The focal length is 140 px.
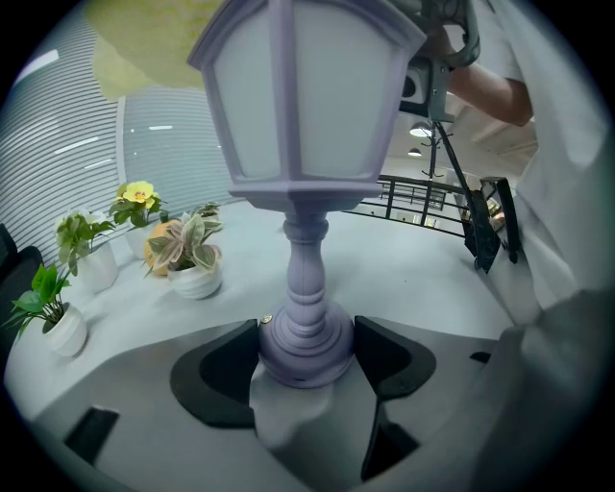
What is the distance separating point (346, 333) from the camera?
9.4 cm

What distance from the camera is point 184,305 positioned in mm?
126

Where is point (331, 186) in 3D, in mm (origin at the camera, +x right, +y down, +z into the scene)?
(9, -22, 50)

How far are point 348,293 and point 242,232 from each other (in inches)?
11.20

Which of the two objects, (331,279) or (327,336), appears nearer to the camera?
(327,336)

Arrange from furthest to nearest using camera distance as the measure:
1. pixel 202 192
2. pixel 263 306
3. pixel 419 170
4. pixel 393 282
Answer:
1. pixel 419 170
2. pixel 202 192
3. pixel 393 282
4. pixel 263 306

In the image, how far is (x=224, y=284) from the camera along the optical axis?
162mm

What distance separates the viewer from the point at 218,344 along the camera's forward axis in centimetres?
6.1

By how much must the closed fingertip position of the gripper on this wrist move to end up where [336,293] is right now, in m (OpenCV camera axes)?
(0.024, -0.003, 0.040)

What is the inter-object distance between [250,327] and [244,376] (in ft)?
0.114

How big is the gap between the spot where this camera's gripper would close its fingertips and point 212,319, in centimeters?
9.9

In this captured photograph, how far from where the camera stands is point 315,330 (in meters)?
0.084

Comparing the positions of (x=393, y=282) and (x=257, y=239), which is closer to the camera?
(x=393, y=282)

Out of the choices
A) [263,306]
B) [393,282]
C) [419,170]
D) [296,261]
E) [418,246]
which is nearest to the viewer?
[296,261]

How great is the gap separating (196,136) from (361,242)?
34.68 inches

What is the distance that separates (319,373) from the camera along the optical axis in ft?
0.253

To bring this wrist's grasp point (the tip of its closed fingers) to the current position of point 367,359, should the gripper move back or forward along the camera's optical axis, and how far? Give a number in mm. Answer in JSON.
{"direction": "back", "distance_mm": 29}

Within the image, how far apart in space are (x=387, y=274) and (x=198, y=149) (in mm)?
915

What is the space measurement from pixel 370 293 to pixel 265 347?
0.116 meters

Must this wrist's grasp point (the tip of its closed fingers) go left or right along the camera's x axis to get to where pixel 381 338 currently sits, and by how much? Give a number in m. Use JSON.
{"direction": "right", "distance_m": 0.036}

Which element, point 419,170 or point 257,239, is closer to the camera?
point 257,239

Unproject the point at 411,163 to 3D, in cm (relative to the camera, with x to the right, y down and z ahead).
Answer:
(255.9, -204.8, 281.6)

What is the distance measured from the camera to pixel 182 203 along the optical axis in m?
0.564

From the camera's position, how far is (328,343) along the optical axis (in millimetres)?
86

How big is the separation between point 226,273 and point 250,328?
12.3cm

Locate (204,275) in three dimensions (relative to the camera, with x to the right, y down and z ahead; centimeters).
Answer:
(-10.0, 2.7, 12.2)

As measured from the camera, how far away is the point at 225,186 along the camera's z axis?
737 mm
